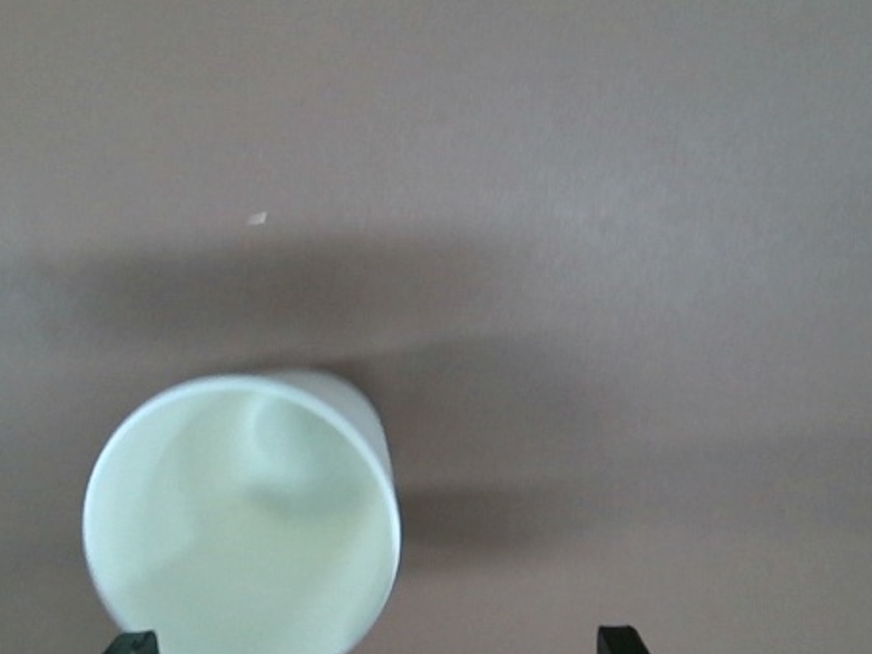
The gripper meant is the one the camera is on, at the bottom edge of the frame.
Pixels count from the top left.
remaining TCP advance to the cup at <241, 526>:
7 cm
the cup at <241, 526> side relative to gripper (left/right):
Left
